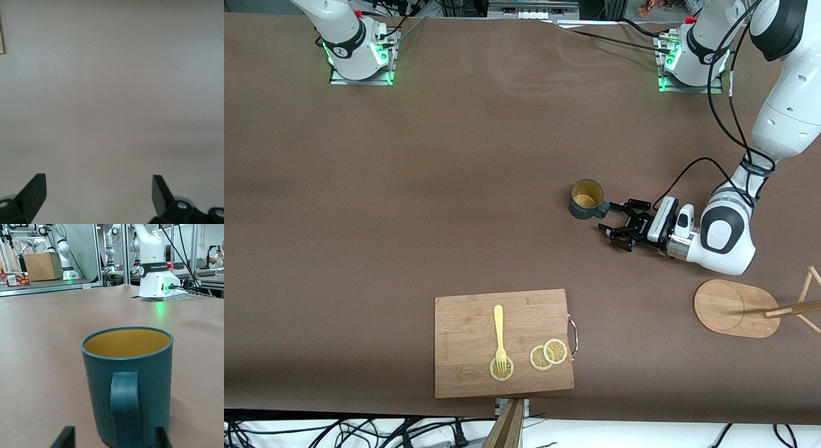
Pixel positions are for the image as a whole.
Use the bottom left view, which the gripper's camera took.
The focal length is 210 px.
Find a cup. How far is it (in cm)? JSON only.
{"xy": [129, 386], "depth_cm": 14.2}
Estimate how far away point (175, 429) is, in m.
0.21
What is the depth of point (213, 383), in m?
0.29
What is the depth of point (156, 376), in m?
0.16
